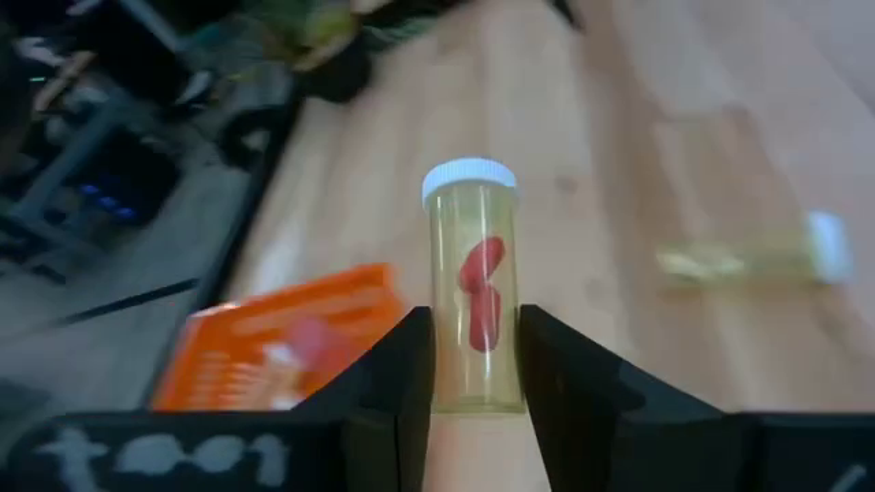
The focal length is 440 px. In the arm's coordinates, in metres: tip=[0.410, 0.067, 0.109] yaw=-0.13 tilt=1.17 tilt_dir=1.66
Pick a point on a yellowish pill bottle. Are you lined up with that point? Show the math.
Yellowish pill bottle: pixel (475, 308)
Going straight down, the gripper lands at: (481, 327)
Error right in the image: about 0.004 m
Error up in the image: about -0.003 m
Image right, in the arm's axes = (cos(yaw), sin(yaw)) = (cos(-0.13), sin(-0.13)) = (0.992, -0.130)
Image up, in the arm's axes = (-sin(yaw), cos(yaw)) = (0.130, 0.992)
Move = error right * image right + error up * image up = 0.004 * (0.992, -0.130) + (-0.003) * (0.130, 0.992) = (0.004, -0.003) m
Target = tip + move = (0.410, 0.067) + (0.004, -0.003) = (0.414, 0.064) m
Length of the move = sqrt(0.004^2 + (-0.003)^2) = 0.005 m
Lined up (within 0.02 m)? 0.005 < 0.02, so yes
